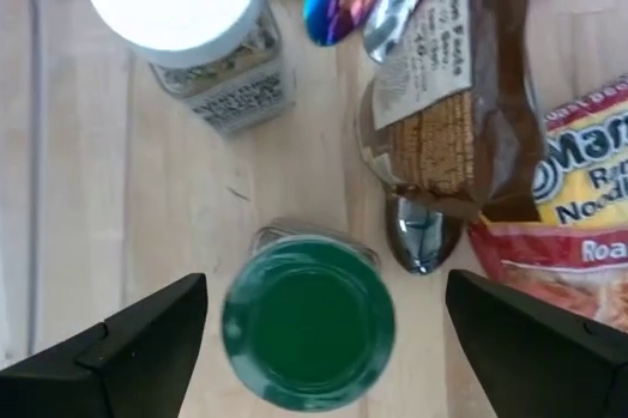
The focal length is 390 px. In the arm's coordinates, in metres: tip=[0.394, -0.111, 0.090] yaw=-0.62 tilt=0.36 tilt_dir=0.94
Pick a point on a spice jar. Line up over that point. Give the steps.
Spice jar: pixel (308, 320)
Where the gripper would land: (324, 283)
Gap right in the image ≈ -0.005 m
Gap up in the image ≈ -0.006 m
Image right, in the arm's axes = (cos(yaw), sin(yaw)) = (cos(-0.62), sin(-0.62)) = (0.814, -0.581)
Image up, in the arm's axes = (-sin(yaw), cos(yaw)) = (0.581, 0.814)
Move = gap right × image right + gap up × image up = -0.005 × (0.814, -0.581) + (-0.006) × (0.581, 0.814) = (-0.008, -0.002) m
Goal = tip + move = (0.394, -0.111) + (-0.008, -0.002) = (0.386, -0.113) m
Distance to move = √((-0.008)² + (-0.002)²) = 0.008 m
Lined up before the move (within 0.02 m)? 0.008 < 0.02, so yes
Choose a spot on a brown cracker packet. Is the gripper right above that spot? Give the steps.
Brown cracker packet: pixel (456, 105)
Where the gripper would land: (324, 283)
Gap right in the image ≈ 0.034 m
Gap up in the image ≈ 0.047 m
Image right, in the arm's axes = (cos(yaw), sin(yaw)) = (cos(-0.62), sin(-0.62)) = (0.814, -0.581)
Image up, in the arm's axes = (-sin(yaw), cos(yaw)) = (0.581, 0.814)
Move = gap right × image right + gap up × image up = 0.034 × (0.814, -0.581) + 0.047 × (0.581, 0.814) = (0.055, 0.019) m
Goal = tip + move = (0.394, -0.111) + (0.055, 0.019) = (0.449, -0.092) m
Distance to move = √(0.055² + 0.019²) = 0.058 m
Lined up (within 0.02 m)? 0.058 ≥ 0.02, so no
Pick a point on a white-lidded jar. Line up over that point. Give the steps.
White-lidded jar: pixel (203, 50)
Where the gripper would land: (324, 283)
Gap right in the image ≈ -0.031 m
Gap up in the image ≈ 0.061 m
Image right, in the arm's axes = (cos(yaw), sin(yaw)) = (cos(-0.62), sin(-0.62)) = (0.814, -0.581)
Image up, in the arm's axes = (-sin(yaw), cos(yaw)) = (0.581, 0.814)
Move = gap right × image right + gap up × image up = -0.031 × (0.814, -0.581) + 0.061 × (0.581, 0.814) = (0.010, 0.068) m
Goal = tip + move = (0.394, -0.111) + (0.010, 0.068) = (0.404, -0.043) m
Distance to move = √(0.010² + 0.068²) = 0.069 m
Lined up before the move (within 0.02 m)? 0.069 ≥ 0.02, so no
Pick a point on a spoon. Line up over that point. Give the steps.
Spoon: pixel (423, 230)
Where the gripper would land: (324, 283)
Gap right in the image ≈ 0.052 m
Gap up in the image ≈ 0.013 m
Image right, in the arm's axes = (cos(yaw), sin(yaw)) = (cos(-0.62), sin(-0.62)) = (0.814, -0.581)
Image up, in the arm's axes = (-sin(yaw), cos(yaw)) = (0.581, 0.814)
Move = gap right × image right + gap up × image up = 0.052 × (0.814, -0.581) + 0.013 × (0.581, 0.814) = (0.050, -0.020) m
Goal = tip + move = (0.394, -0.111) + (0.050, -0.020) = (0.444, -0.131) m
Distance to move = √(0.050² + (-0.020)²) = 0.054 m
Lined up before the move (within 0.02 m)? 0.054 ≥ 0.02, so no
